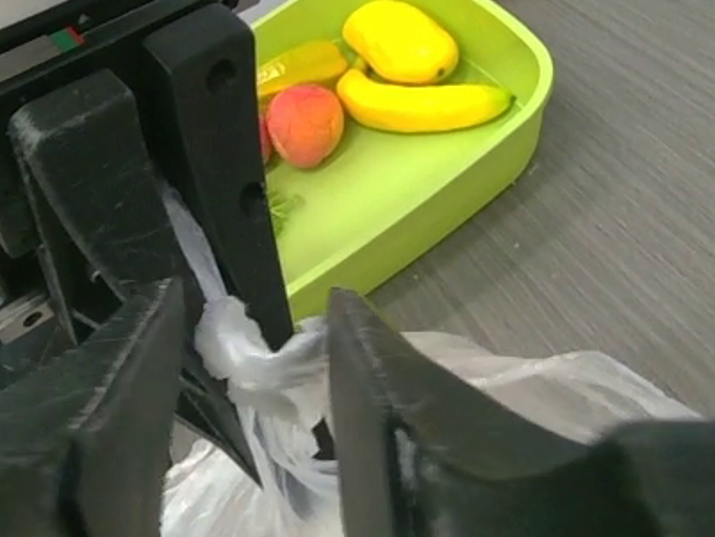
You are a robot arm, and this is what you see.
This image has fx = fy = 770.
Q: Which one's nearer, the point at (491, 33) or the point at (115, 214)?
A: The point at (115, 214).
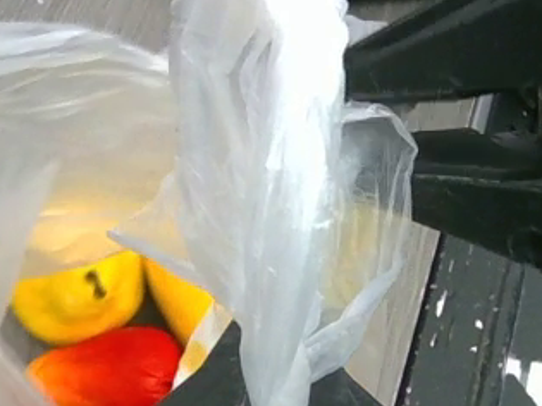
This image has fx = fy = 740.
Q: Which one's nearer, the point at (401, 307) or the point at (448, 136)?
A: The point at (448, 136).
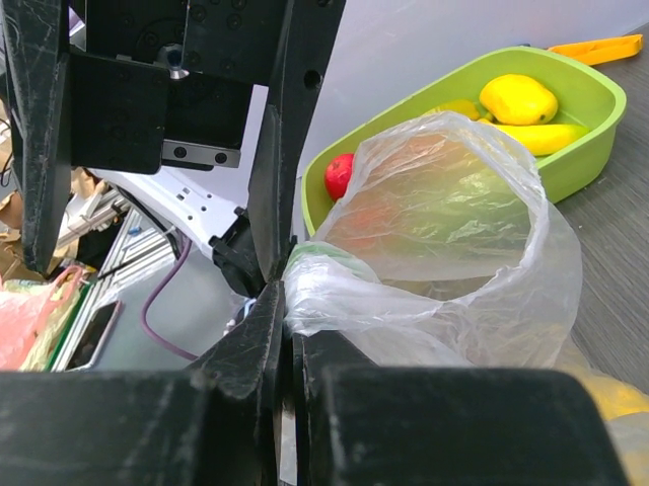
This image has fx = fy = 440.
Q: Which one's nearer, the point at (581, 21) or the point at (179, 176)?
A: The point at (179, 176).
